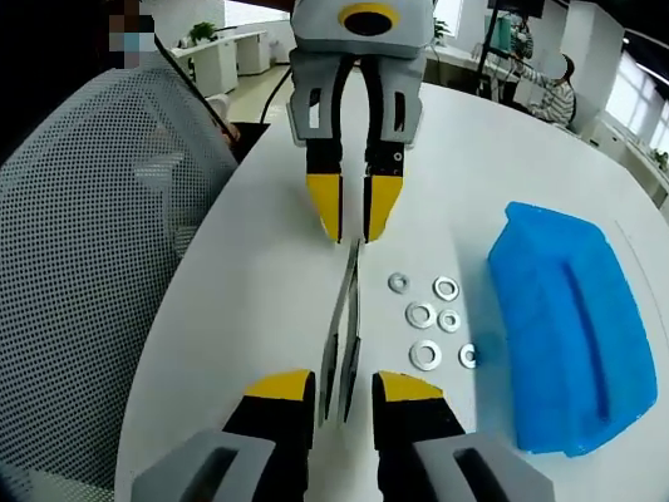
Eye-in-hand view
Q1. What's the depth to point [197, 208]? (in centimeters)
A1. About 23.6 cm.

Q2. What's the camera's distance to the tweezers at [353, 311]? (in centimeters)
A2. About 16.0 cm.

Q3. Tell me the distance from the viewpoint to point [309, 222]. (in centimeters)
A3. About 20.8 cm.

Q4. Can you tell how far point [537, 335] is from the camera? (in centimeters)
A4. About 11.1 cm.

Q5. How far does the camera sit from point [187, 362]? (in centimeters)
A5. About 13.2 cm.

Q6. distance from camera to point [467, 355]? (in centimeters)
A6. About 13.9 cm.

Q7. Let me know the depth of point [510, 266]. (in centimeters)
A7. About 15.1 cm.

